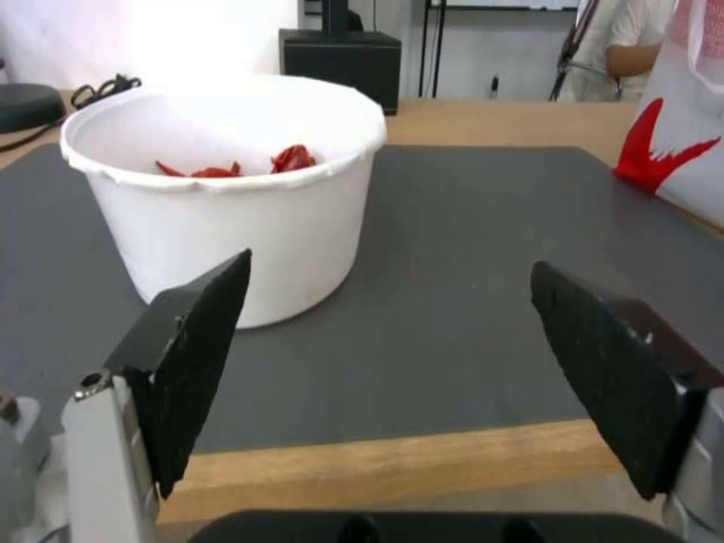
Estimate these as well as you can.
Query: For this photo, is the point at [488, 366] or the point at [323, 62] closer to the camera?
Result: the point at [488, 366]
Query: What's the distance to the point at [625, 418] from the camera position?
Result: about 3.5 in
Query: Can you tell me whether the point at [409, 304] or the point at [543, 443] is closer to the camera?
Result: the point at [543, 443]
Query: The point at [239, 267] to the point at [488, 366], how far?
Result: about 7.2 in
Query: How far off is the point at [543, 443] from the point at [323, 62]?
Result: about 21.7 in
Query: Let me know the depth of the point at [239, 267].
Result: about 4.8 in
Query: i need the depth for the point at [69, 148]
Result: about 8.7 in
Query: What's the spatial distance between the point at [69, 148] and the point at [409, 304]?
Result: about 9.4 in
